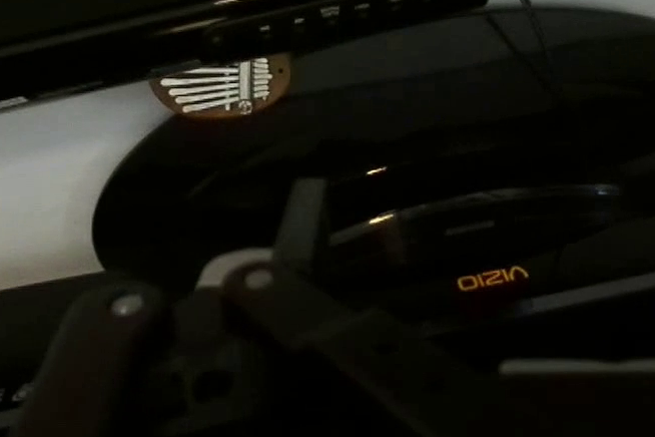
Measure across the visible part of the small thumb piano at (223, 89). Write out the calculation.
True size ~ 6.5 cm
Edges: (158, 99), (289, 81)
Apparent size = sqrt((289 - 158)**2 + (99 - 81)**2) = 132 px
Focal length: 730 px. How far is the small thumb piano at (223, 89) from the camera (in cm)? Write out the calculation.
Depth = focal length * true size / apparent size = 730 * 6.5 / 132 = 35.9 cm
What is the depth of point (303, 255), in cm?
12.7
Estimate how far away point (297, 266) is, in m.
0.125
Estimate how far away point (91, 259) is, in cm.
44.0
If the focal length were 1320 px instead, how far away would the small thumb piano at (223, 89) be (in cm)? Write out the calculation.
Depth = focal length * true size / apparent size = 1320 * 6.5 / 132 = 65.0 cm
